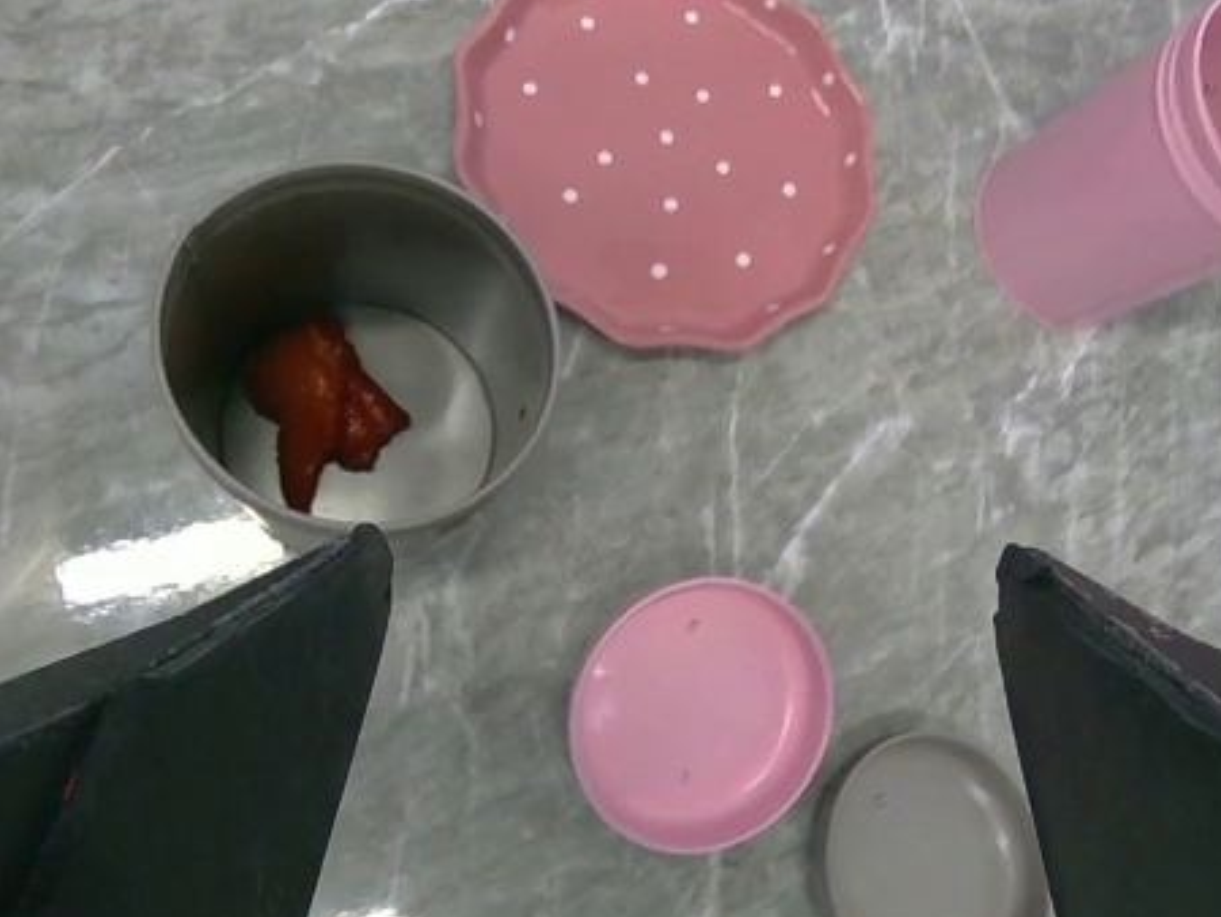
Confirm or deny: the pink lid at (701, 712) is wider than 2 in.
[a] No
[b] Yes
[b] Yes
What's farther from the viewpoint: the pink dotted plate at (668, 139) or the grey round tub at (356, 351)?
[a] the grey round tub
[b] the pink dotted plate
[b] the pink dotted plate
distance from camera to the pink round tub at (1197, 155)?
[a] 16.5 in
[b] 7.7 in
[a] 16.5 in
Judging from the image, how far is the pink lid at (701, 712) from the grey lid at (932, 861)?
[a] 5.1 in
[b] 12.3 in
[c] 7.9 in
[a] 5.1 in
